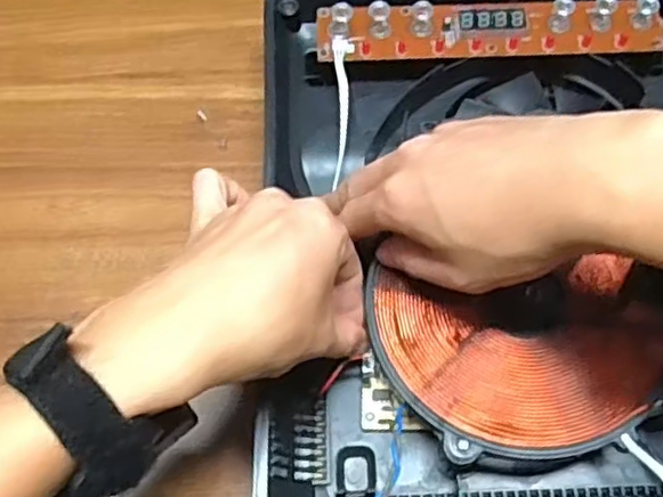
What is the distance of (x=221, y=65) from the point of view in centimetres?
51.2

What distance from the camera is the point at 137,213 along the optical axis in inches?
18.39

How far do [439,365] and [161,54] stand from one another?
0.303 metres

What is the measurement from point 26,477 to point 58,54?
0.369 metres

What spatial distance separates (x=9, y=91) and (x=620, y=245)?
1.363 feet

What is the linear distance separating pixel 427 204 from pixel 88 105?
0.286 m

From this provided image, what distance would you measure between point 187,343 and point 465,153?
13.9cm

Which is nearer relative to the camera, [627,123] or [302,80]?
[627,123]

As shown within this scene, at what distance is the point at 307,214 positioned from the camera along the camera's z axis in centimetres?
32.4

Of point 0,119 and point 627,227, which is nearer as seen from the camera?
point 627,227

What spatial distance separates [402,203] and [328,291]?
0.050 meters

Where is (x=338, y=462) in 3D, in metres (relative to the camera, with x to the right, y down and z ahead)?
(0.004, 0.112, 0.381)

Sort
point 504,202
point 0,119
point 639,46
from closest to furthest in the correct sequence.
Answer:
point 504,202, point 639,46, point 0,119

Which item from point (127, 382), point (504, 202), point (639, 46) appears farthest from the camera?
point (639, 46)

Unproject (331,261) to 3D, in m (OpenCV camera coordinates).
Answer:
(0.000, 0.006, 0.324)

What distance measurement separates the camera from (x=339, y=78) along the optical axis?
0.443 m

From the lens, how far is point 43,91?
1.683 ft

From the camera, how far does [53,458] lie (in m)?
0.240

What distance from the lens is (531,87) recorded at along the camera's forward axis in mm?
461

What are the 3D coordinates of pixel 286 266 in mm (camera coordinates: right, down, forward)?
(-18, 7, 301)

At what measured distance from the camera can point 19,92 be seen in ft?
1.680

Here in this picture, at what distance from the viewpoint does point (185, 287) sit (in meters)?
0.286

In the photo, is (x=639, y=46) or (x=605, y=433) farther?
(x=639, y=46)
